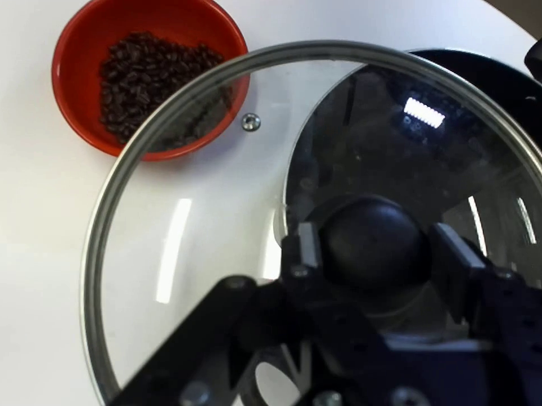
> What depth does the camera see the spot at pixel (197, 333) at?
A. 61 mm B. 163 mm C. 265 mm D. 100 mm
D.
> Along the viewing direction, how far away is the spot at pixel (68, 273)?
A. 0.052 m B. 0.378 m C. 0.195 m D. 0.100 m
B.
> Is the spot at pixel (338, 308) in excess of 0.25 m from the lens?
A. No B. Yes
A.
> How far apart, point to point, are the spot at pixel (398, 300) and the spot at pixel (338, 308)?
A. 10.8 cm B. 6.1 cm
B.
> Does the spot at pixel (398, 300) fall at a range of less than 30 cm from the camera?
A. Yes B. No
A.
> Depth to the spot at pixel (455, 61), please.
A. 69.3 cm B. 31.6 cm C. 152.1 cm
B.
